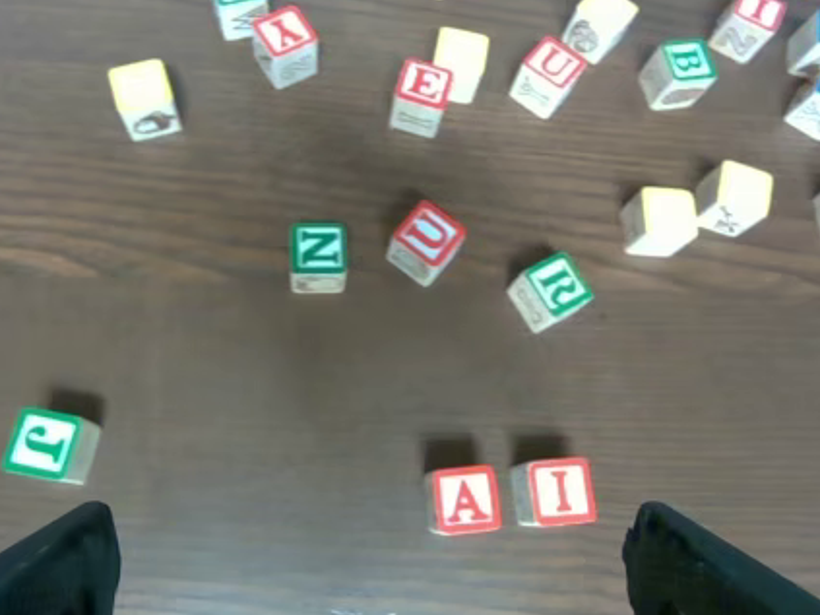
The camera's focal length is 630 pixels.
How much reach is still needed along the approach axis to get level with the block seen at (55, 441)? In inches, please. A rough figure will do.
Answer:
7
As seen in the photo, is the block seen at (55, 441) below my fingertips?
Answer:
no
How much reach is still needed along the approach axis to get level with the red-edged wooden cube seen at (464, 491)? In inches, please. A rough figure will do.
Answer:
6
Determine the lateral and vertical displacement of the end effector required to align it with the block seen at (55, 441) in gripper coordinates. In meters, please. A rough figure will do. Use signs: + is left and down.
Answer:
[0.15, 0.11]
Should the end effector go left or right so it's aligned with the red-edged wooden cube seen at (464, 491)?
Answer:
right
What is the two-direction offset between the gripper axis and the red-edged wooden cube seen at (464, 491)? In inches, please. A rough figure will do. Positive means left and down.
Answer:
[-2, 5]
